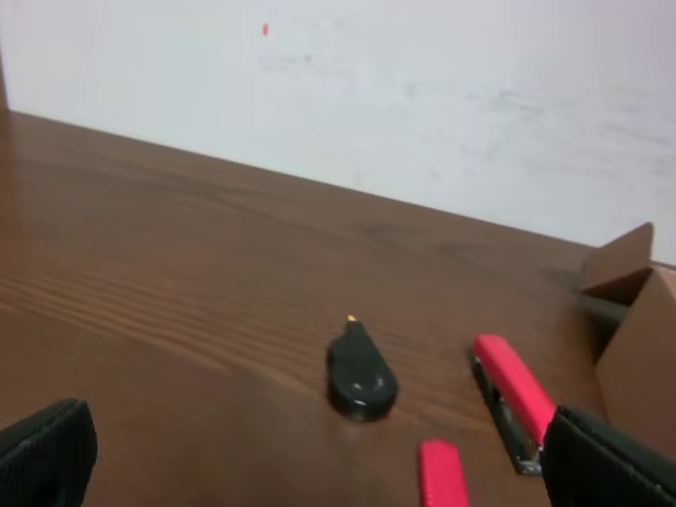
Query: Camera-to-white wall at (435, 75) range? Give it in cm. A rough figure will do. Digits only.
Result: 55
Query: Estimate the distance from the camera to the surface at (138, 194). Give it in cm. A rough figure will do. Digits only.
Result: 52
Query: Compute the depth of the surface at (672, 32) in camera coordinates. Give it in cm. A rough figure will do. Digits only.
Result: 50
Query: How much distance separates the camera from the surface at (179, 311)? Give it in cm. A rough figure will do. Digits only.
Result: 37
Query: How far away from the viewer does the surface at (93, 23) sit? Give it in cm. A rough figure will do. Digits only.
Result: 58
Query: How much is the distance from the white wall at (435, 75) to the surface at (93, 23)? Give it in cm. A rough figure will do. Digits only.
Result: 42
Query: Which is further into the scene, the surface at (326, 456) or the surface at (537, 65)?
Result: surface at (537, 65)
